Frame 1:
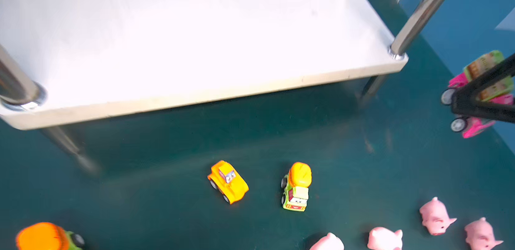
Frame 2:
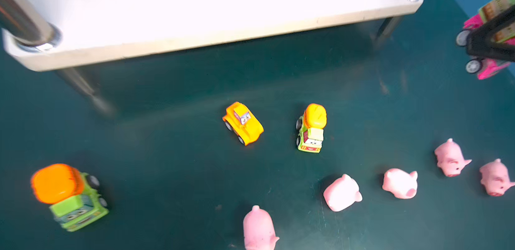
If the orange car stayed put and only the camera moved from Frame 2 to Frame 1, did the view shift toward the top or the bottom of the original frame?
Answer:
the top
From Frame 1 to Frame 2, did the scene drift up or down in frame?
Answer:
up
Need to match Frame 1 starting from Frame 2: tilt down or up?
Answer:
up
